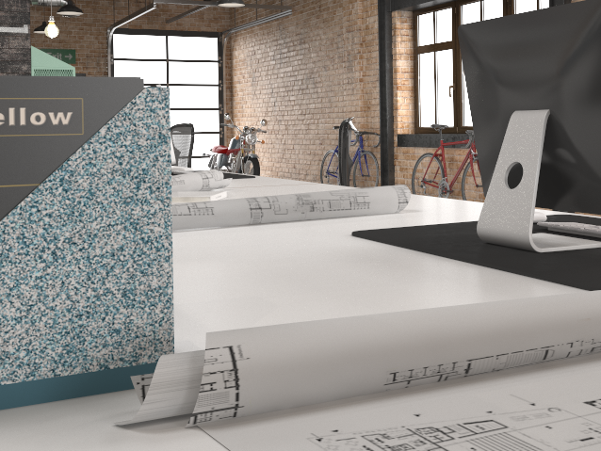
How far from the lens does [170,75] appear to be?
1618cm

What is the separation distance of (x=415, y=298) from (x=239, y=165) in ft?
40.3

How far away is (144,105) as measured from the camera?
84 cm

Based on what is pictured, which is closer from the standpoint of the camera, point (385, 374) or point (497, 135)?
point (385, 374)

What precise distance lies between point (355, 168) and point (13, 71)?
4.65 m

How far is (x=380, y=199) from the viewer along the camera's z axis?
2412 millimetres

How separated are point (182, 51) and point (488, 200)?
15.1 metres

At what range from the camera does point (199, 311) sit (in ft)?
3.97

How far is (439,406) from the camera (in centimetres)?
78

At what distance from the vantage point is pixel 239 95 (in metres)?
16.3

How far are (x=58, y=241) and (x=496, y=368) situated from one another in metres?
0.46

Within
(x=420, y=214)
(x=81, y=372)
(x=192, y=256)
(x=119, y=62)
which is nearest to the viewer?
(x=81, y=372)

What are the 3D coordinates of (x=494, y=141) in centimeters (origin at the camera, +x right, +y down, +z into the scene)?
(43, -19, 183)

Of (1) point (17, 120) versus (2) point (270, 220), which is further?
(2) point (270, 220)

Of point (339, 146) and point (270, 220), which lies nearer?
point (270, 220)

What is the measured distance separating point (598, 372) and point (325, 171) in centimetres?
1224

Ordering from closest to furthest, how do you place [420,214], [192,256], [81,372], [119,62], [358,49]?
1. [81,372]
2. [192,256]
3. [420,214]
4. [358,49]
5. [119,62]

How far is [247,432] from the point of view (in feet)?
2.39

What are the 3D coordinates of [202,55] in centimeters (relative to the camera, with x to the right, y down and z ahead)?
(-196, -338, 1640)

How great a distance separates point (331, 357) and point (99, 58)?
1561 centimetres

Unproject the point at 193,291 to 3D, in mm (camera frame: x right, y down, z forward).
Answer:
(-169, 103, 1353)

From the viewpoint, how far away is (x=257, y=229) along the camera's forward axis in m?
2.15

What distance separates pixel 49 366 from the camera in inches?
32.5
